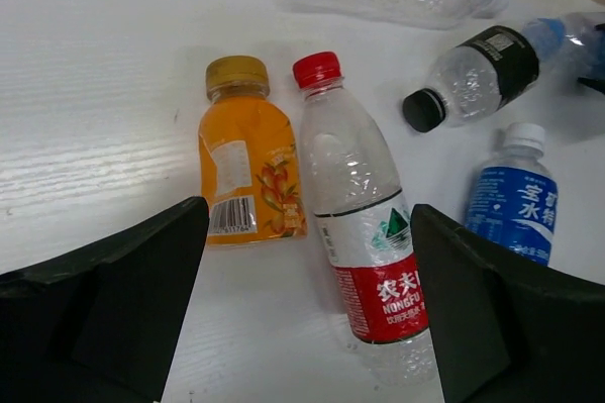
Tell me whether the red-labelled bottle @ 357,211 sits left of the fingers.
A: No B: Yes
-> A
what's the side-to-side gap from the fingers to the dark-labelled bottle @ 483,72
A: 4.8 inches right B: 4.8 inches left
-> A
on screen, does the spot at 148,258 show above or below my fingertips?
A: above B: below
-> B
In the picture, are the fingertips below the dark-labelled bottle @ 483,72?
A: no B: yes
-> B
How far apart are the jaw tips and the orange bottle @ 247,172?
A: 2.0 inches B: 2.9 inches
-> B
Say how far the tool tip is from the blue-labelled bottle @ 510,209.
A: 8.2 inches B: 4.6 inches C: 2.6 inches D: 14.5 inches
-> A
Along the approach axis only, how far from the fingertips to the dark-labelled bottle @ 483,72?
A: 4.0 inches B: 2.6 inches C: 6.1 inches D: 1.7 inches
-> C
